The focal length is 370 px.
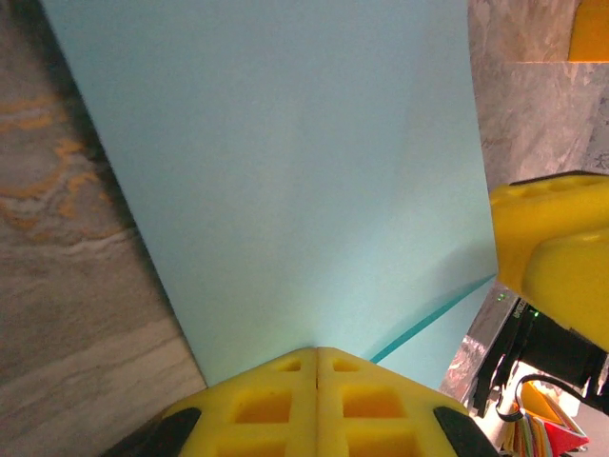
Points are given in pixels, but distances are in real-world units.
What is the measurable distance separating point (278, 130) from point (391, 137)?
0.121 ft

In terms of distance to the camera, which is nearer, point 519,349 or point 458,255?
point 458,255

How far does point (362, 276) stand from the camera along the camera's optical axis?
3.83 inches

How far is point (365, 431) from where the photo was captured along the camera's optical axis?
0.189 ft

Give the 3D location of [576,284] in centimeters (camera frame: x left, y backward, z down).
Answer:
(-6.4, -8.8, 1.3)

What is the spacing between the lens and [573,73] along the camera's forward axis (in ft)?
0.864

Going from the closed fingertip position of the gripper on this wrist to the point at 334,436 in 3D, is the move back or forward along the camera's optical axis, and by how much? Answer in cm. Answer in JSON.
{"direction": "back", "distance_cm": 3.8}

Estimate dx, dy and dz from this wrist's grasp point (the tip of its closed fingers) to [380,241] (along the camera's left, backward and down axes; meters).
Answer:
(-0.017, -0.006, -0.032)

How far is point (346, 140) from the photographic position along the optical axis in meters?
0.078

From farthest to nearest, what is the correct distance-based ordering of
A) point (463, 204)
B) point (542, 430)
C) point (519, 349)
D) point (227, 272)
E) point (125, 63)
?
1. point (542, 430)
2. point (519, 349)
3. point (463, 204)
4. point (227, 272)
5. point (125, 63)

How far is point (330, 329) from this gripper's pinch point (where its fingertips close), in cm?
1.1

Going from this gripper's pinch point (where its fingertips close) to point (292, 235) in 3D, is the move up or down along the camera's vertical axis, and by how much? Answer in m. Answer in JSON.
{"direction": "up", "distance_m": 0.034}

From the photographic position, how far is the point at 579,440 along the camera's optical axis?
0.641 meters

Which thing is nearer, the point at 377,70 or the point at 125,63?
the point at 125,63

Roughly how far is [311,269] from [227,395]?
0.030 meters

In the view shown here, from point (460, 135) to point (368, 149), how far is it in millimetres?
51

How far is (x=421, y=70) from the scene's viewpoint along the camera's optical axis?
93 millimetres

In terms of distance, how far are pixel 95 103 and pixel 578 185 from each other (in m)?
0.154

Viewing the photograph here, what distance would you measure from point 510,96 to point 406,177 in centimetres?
10.2

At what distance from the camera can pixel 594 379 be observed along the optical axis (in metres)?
0.323

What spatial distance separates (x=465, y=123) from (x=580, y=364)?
326 mm

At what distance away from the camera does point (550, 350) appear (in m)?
0.346

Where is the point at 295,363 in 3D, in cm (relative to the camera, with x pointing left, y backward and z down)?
(0.3, -8.1, 2.9)

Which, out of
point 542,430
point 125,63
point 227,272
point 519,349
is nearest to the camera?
point 125,63

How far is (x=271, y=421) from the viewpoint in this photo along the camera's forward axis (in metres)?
0.072

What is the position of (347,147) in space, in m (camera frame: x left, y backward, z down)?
(-0.008, -0.079, -0.017)

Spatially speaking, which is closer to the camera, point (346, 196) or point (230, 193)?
point (230, 193)
